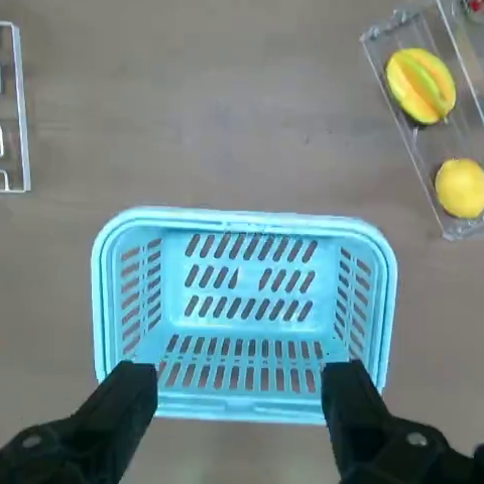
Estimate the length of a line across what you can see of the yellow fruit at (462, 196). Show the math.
True size ≈ 8.1 cm
Edges: (462, 158), (462, 219)
Size in pixels = 219 − 158 = 61 px
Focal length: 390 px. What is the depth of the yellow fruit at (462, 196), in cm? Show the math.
Distance = focal length × true size ÷ size in pixels = 390 × 8.1 ÷ 61 = 51.8 cm
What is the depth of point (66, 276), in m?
0.60
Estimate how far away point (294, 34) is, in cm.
53.2
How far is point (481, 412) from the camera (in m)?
0.63
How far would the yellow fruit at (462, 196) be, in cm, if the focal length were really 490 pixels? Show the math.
Distance = focal length × true size ÷ size in pixels = 490 × 8.1 ÷ 61 = 65.1 cm
